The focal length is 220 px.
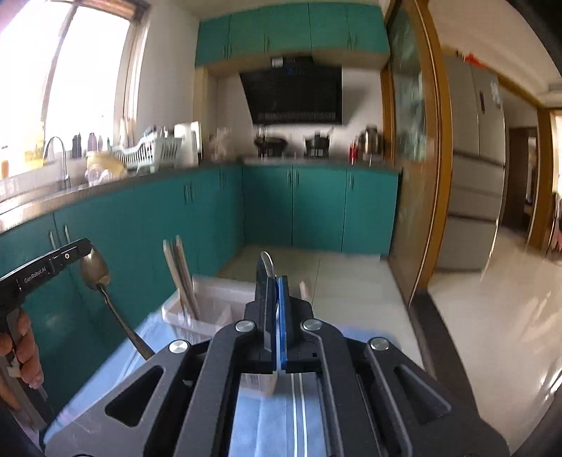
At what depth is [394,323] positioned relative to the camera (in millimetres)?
1019

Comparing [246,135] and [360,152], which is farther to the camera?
[246,135]

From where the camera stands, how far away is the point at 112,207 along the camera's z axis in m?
0.623

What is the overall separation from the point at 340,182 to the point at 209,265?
1131 mm

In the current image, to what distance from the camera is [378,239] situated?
66.01 inches

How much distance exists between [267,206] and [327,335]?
1748 mm

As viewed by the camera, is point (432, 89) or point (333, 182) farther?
point (333, 182)

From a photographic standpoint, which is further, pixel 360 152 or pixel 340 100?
pixel 360 152

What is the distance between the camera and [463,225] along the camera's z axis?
126.8cm

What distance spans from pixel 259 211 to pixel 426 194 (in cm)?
129.7

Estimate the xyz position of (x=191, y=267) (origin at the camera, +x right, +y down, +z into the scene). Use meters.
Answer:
(-0.501, 0.226, 1.177)

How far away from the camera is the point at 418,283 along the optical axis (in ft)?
3.546

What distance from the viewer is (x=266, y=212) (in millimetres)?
1823

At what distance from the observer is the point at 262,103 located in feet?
6.010

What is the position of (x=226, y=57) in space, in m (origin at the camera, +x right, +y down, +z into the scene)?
(-0.474, -1.575, 1.496)

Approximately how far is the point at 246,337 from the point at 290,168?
1.667 metres

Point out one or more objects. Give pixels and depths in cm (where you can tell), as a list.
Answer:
- blue-clothed counter [256,429]
- white utensil caddy [211,302]: 29.1 cm
- steel spoon [96,269]
- spoon bowl [268,262]

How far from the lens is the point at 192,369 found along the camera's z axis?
0.202 ft
